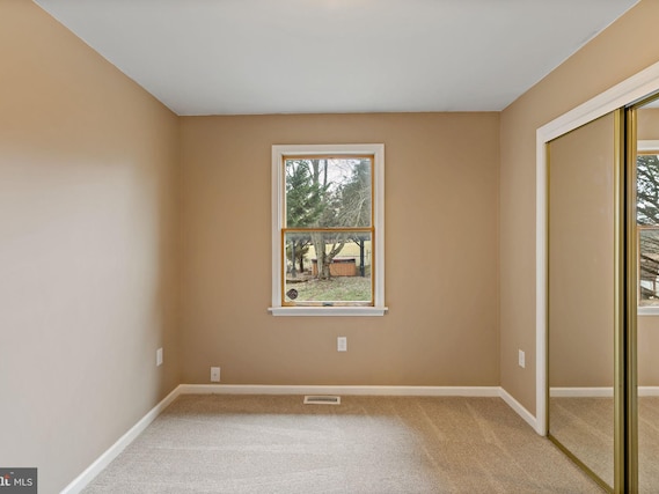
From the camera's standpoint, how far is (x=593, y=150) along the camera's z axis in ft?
7.35

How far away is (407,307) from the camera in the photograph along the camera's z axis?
351cm

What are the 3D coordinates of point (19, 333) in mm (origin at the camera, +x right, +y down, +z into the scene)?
(-1394, 390, 1746)

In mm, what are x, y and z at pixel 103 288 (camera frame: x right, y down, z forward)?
(-1386, 256, 2390)

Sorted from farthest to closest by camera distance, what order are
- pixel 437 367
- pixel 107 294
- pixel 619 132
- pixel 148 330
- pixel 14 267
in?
1. pixel 437 367
2. pixel 148 330
3. pixel 107 294
4. pixel 619 132
5. pixel 14 267

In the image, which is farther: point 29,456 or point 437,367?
point 437,367

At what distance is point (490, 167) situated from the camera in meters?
3.47

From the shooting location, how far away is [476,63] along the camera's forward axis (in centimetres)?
254

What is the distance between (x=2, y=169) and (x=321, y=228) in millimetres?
2320

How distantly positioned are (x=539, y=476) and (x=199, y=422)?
7.57 feet

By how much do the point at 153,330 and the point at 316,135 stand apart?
2.12 meters

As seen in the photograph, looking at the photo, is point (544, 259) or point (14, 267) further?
point (544, 259)

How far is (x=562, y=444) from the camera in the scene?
101 inches

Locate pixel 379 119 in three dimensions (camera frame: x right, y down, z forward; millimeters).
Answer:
(443, -1135, 3481)

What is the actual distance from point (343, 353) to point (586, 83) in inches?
105

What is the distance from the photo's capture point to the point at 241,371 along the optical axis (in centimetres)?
353

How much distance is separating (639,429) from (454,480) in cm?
98

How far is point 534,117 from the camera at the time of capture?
2.87 meters

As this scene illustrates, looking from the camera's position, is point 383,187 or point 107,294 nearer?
point 107,294

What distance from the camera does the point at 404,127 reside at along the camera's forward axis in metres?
3.48

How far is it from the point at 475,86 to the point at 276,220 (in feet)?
6.31

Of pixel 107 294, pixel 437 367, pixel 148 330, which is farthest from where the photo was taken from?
pixel 437 367

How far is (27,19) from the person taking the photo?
182 centimetres
